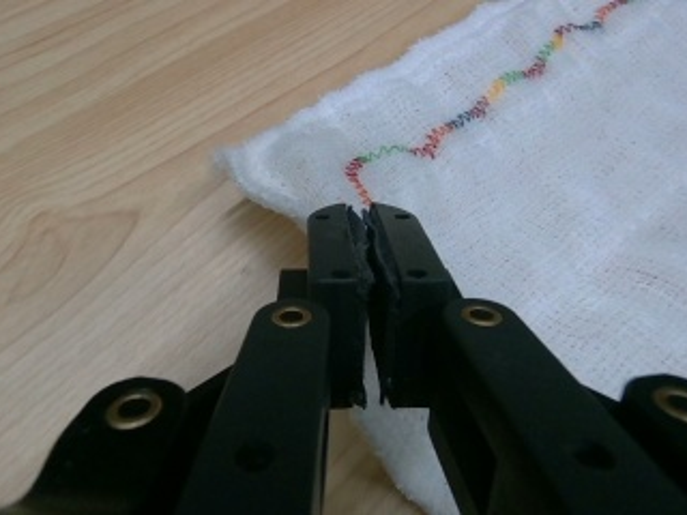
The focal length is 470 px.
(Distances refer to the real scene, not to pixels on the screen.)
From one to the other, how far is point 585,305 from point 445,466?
0.067m

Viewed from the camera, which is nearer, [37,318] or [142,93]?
[37,318]

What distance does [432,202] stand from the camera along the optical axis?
0.126m

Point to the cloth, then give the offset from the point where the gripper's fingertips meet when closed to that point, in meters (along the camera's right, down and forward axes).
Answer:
(621, 162), offset (0.082, -0.037, 0.037)

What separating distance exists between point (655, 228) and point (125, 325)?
15.2cm

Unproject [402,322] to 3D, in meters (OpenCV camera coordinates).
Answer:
(0.010, 0.011, 0.082)

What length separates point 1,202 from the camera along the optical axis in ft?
0.404

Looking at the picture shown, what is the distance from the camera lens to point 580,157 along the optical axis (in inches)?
5.87

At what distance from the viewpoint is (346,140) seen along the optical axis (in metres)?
0.128

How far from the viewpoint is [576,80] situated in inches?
6.42

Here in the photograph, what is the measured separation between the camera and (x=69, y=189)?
0.416ft

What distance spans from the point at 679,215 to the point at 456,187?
7.1 cm

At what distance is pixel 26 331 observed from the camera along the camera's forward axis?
0.361ft

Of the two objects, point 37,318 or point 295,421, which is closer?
point 295,421

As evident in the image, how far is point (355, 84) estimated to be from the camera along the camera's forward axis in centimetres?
15.1

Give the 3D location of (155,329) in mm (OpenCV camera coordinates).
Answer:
(-47, 18, 114)

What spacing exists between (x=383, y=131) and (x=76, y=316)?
0.096 metres

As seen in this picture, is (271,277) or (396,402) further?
(271,277)
